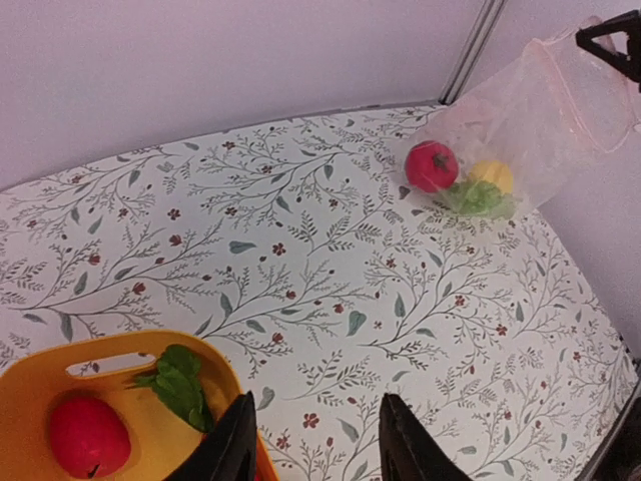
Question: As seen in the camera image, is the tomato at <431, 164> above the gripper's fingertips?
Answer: yep

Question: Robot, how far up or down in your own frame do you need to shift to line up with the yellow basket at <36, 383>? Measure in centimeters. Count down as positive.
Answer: +10.2

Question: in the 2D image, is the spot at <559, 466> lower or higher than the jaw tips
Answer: lower

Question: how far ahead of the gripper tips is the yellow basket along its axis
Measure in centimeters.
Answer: 6.0

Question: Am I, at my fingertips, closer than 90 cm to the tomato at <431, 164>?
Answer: yep

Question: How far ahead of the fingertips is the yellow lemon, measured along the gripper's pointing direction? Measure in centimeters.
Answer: 37.2

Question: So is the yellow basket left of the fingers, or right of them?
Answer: left

